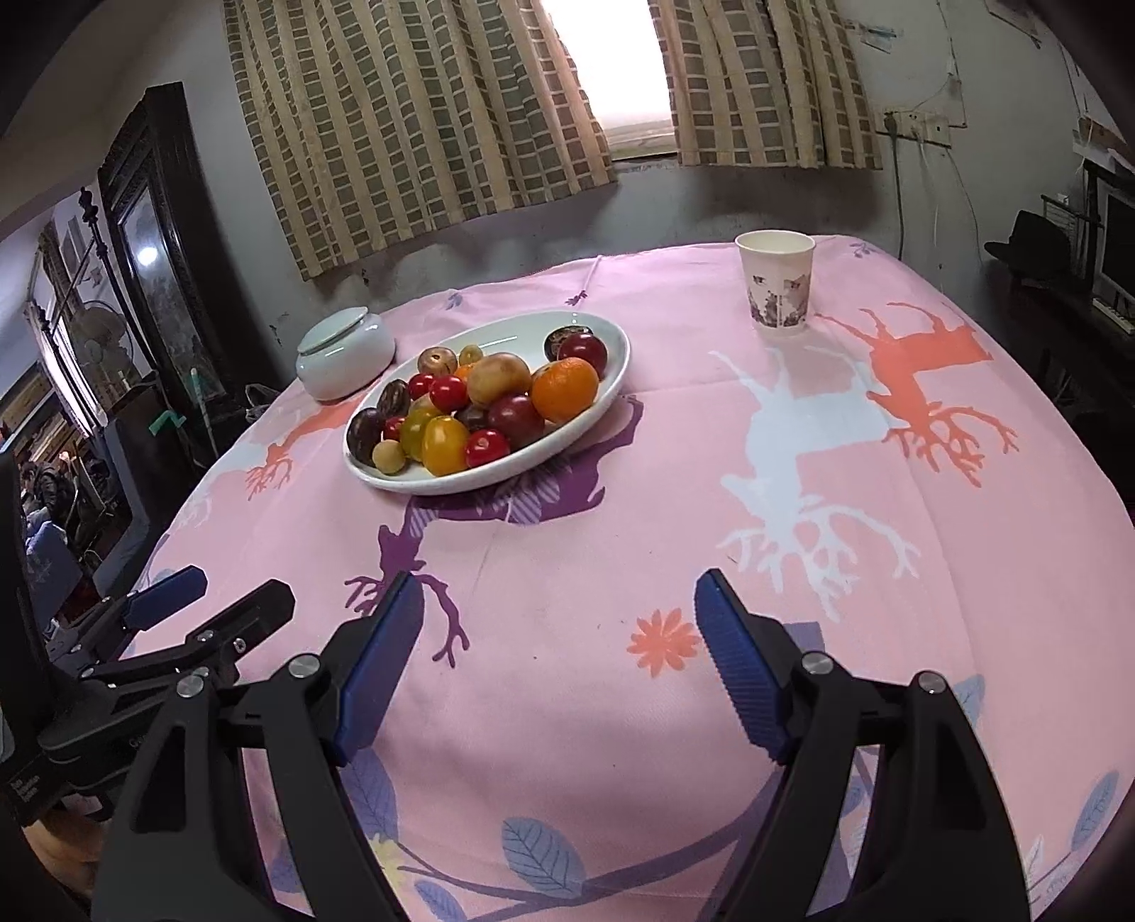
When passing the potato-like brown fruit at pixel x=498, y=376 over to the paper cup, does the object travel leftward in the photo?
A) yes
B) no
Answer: B)
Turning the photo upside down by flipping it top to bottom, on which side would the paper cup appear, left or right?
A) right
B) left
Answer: A)
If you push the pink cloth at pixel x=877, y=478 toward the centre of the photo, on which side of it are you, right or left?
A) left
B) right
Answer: B)
